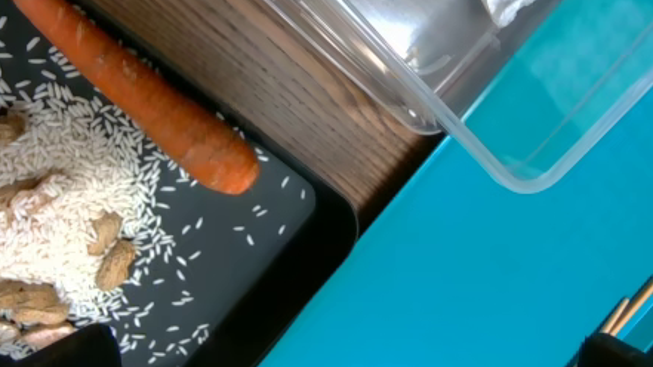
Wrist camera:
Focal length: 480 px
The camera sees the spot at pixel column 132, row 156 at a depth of 23.3 cm.
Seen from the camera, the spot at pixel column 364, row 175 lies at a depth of 27.8 cm.
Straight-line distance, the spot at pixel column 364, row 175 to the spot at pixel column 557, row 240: 16.4 cm.
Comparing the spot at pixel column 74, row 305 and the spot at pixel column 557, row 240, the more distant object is the spot at pixel column 557, row 240.
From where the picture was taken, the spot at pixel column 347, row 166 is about 27.3 cm away.
